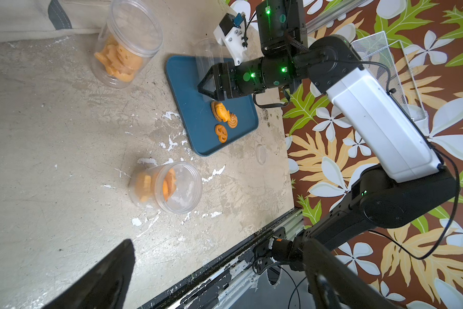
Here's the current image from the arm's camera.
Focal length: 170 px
> For this frame, decide whether the end effector is aligned with the blue tray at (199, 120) to within 1.1 in. Format: JSON
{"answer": false}
> distance gripper fingertips→the jar at (129, 42)? Use inches. Format: JSON
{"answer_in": 9.2}
> How far does the hand have to reach forward to get level with the blue tray? Use inches. Format: JSON
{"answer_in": 13.6}
